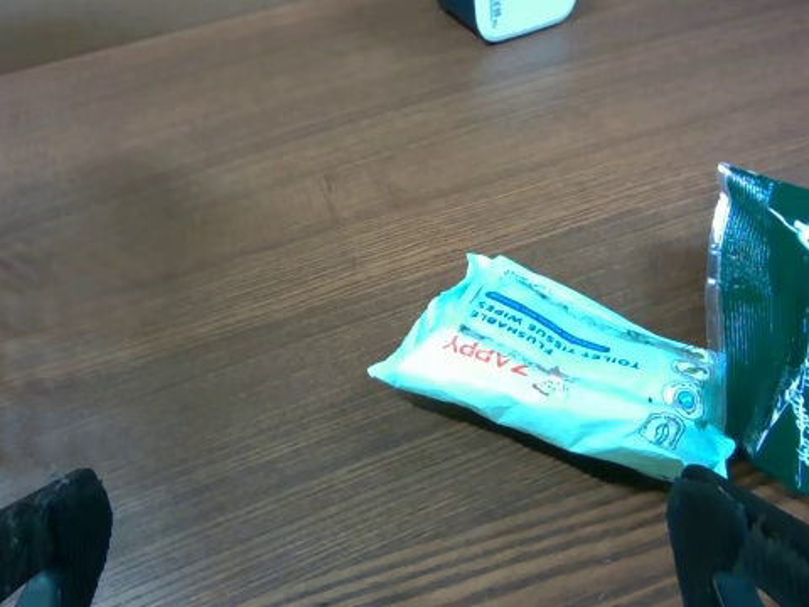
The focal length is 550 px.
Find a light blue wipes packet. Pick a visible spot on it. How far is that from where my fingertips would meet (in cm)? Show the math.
Where the fingertips would meet: pixel (387, 498), depth ≈ 9.5 cm
Light blue wipes packet: pixel (516, 351), depth ≈ 19.4 cm
Ahead = object depth − fingertip depth = 19.4 − 9.5 = 9.9 cm
Right of the fingertips ≈ 4.5 cm
Down from the fingertips ≈ -1.7 cm
Straight-line distance = √(ahead² + right² + down²) = √(9.9² + 4.5² + (-1.7)²) = 11.0 cm
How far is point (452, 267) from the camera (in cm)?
27.1
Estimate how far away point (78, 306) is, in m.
0.283
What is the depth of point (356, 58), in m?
0.425
